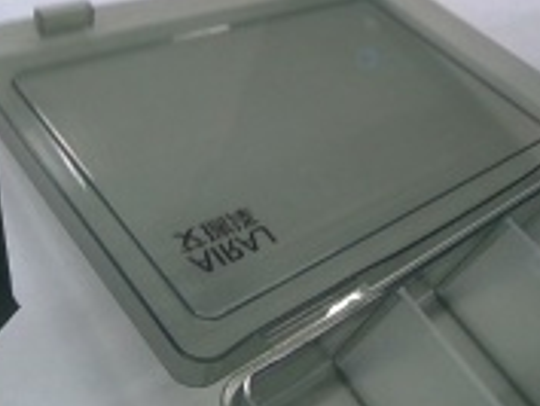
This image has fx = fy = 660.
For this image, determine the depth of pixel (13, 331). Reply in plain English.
The camera depth at pixel (13, 331) is 17 cm.

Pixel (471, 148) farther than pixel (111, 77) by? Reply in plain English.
Subtracting the depth of pixel (111, 77) from that of pixel (471, 148) gives 4 cm.

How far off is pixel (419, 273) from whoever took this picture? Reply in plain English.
The distance between the lens and pixel (419, 273) is 17 cm.

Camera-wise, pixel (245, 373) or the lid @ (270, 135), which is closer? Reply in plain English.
In the depth comparison of pixel (245, 373) and the lid @ (270, 135), the closer one is pixel (245, 373).

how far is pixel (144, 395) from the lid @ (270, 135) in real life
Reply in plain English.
A straight line from the lid @ (270, 135) to pixel (144, 395) would be 11 cm long.

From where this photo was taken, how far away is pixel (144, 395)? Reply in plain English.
The picture puts pixel (144, 395) at a depth of 17 cm.

